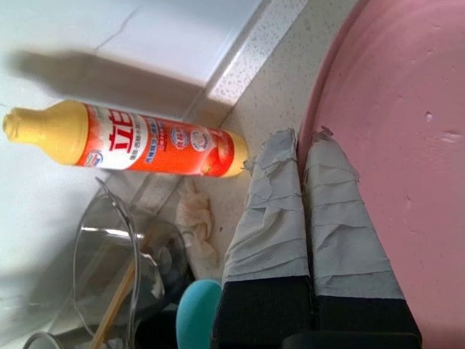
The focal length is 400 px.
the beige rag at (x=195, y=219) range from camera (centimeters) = 50
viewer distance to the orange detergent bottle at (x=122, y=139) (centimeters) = 36
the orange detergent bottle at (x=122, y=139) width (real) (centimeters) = 5
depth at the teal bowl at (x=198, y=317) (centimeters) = 44
